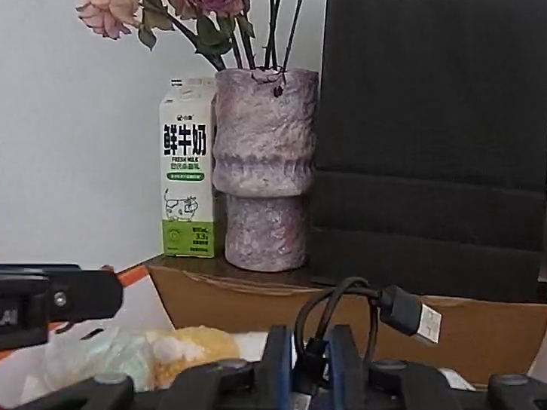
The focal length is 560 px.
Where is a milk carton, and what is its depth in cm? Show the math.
Position in the image: (187, 129)
Edges: (186, 79), (190, 255)
Apparent span = √((190 - 186)² + (255 - 79)²) = 176 px
True span ≈ 22.9 cm
Distance = focal length × true span / apparent span = 560 × 22.9 / 176 = 72.9 cm
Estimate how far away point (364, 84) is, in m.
0.59
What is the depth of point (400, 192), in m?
0.58
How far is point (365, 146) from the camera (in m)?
0.59
